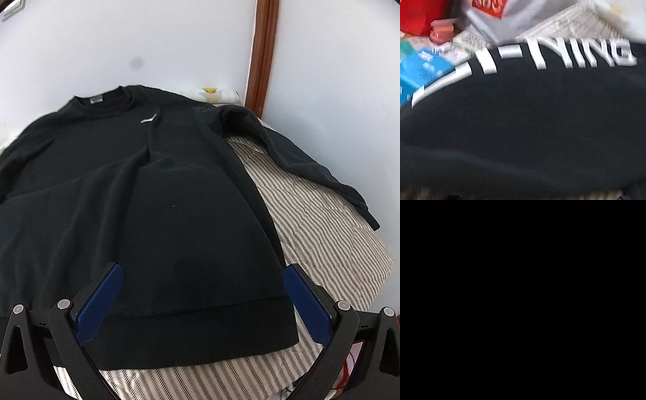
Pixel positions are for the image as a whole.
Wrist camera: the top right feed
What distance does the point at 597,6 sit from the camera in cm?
43.7

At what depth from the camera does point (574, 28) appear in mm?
348

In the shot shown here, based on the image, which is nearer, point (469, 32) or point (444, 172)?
point (444, 172)

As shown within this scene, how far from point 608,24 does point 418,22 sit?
15.70 inches

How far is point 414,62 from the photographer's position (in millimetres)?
322

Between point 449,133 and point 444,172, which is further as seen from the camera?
point 449,133

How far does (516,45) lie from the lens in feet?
0.755

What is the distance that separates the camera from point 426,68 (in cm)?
31.8

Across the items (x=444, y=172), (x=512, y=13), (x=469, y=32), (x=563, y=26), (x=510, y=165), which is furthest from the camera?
(x=469, y=32)

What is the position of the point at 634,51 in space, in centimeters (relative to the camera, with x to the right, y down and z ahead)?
(18.4, -8.8, 34.2)

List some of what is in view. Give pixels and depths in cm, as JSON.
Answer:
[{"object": "blue packet", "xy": [419, 74], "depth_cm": 30.5}]

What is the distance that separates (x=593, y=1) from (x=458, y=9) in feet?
0.957

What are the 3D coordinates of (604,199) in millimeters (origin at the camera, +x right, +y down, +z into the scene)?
(62, 74, 151)

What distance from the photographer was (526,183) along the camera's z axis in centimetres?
12.1

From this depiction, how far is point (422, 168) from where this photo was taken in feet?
0.297

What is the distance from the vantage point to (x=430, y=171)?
92mm

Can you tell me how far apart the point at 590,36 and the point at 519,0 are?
0.168 m

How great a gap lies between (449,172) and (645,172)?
14.8cm
